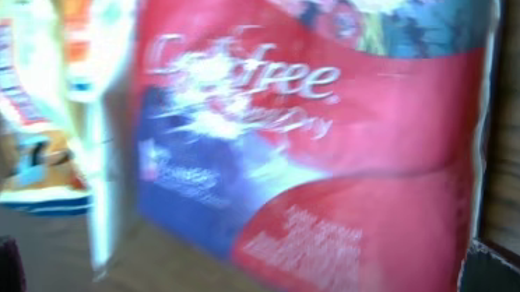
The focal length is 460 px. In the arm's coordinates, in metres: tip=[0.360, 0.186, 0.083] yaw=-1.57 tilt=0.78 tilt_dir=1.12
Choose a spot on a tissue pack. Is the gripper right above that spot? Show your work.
Tissue pack: pixel (312, 111)
Where the gripper would land: (332, 212)
Offset right in the image ≈ -0.006 m
Offset up in the image ≈ 0.027 m
Image right, in the arm's axes = (cos(yaw), sin(yaw)) = (cos(-1.57), sin(-1.57)) = (0.001, -1.000)
Image up, in the arm's axes = (-sin(yaw), cos(yaw)) = (1.000, 0.001)
Move = offset right × image right + offset up × image up = -0.006 × (0.001, -1.000) + 0.027 × (1.000, 0.001) = (0.027, 0.006) m
New position = tip + move = (0.360, 0.186) + (0.027, 0.006) = (0.387, 0.192) m
Distance to move = √(0.027² + 0.006²) = 0.028 m
Lined up (within 0.02 m)? 0.028 ≥ 0.02, so no
